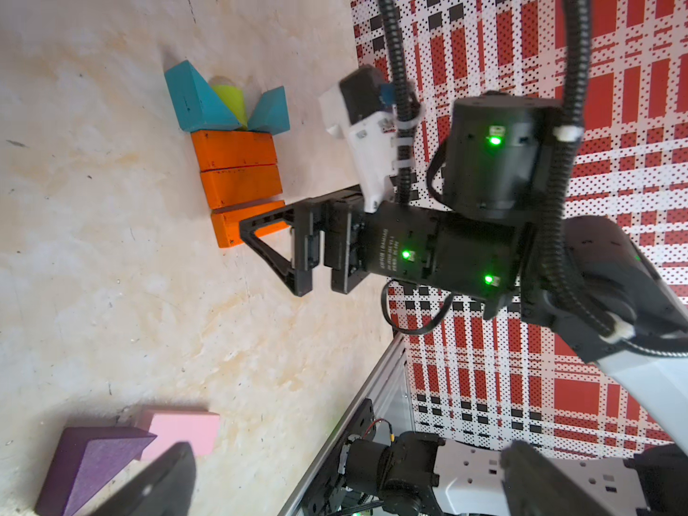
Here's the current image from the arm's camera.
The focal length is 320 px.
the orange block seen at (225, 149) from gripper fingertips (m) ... 0.259
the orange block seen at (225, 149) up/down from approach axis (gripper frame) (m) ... up: 0.058
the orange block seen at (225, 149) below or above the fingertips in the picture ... above
